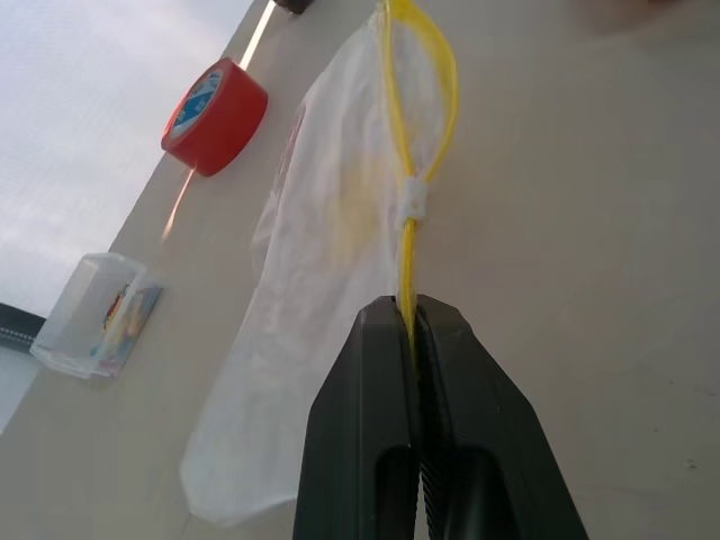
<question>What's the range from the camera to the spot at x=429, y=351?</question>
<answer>Roughly 2.9 inches.</answer>
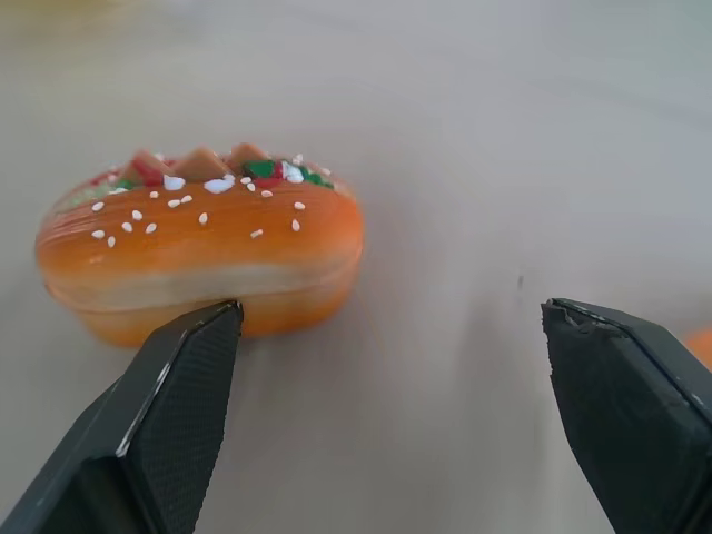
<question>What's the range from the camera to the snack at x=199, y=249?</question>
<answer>Roughly 3.9 inches.</answer>
